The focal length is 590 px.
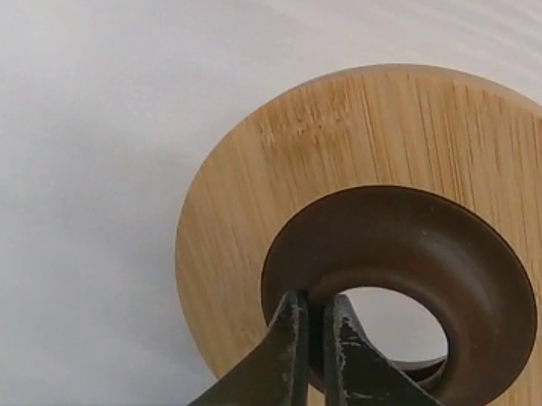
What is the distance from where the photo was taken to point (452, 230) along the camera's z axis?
12.6 centimetres

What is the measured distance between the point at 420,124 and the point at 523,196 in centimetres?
2.7

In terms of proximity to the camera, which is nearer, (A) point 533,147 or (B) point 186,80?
(A) point 533,147

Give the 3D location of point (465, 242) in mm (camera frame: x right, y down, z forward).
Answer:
(43, 9, 125)

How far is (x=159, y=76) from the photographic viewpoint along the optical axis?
0.702 ft

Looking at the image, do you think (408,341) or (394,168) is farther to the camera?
(408,341)

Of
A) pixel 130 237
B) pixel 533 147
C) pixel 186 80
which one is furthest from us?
pixel 130 237

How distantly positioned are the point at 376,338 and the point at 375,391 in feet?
0.480

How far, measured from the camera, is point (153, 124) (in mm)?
219

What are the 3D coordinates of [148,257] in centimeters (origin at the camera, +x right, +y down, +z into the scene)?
(-4.7, 2.1, 23.5)

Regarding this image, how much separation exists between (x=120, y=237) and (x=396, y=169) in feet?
0.452

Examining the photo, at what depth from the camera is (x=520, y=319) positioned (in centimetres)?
12.8

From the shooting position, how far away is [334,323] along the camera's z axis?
0.119m

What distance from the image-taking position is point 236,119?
0.213 m

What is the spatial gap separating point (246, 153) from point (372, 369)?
0.066 metres

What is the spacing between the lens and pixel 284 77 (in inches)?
8.09

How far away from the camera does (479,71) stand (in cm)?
19.2
